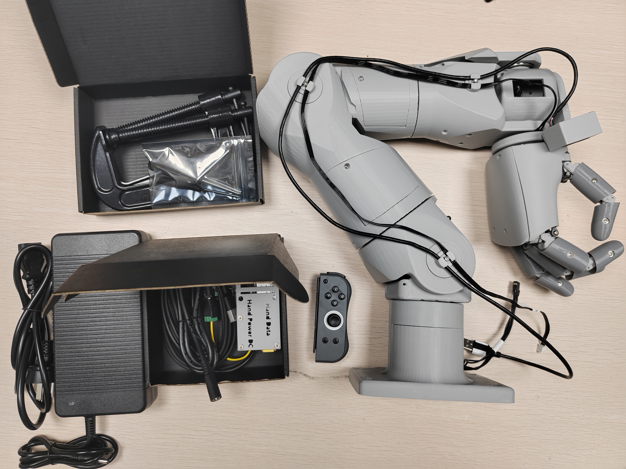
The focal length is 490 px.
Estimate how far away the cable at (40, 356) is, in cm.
55.7
